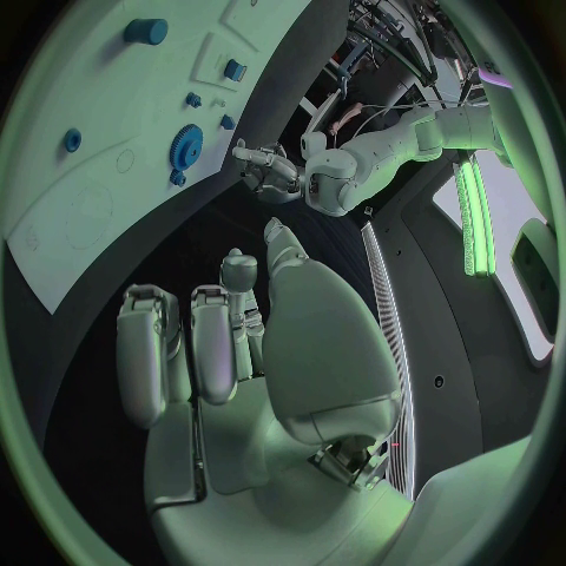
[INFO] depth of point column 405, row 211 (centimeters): 207.9
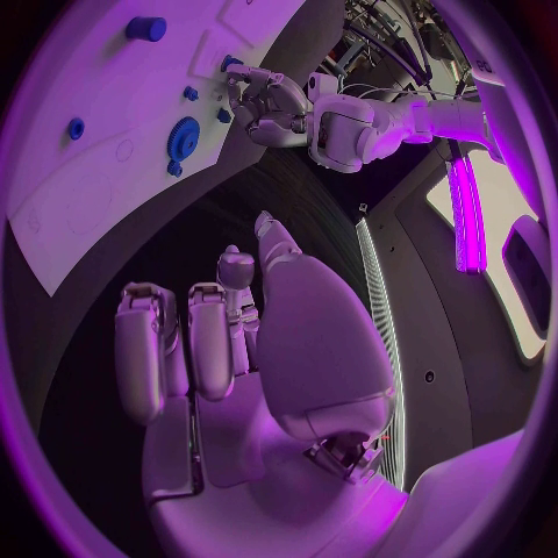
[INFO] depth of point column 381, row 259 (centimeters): 196.9
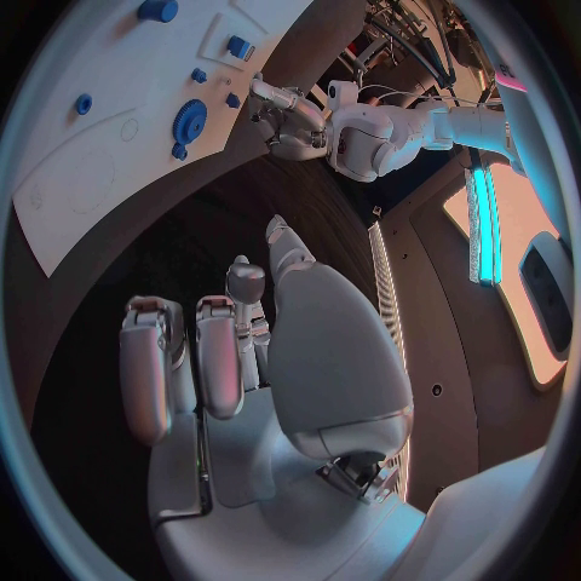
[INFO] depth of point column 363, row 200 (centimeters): 260.0
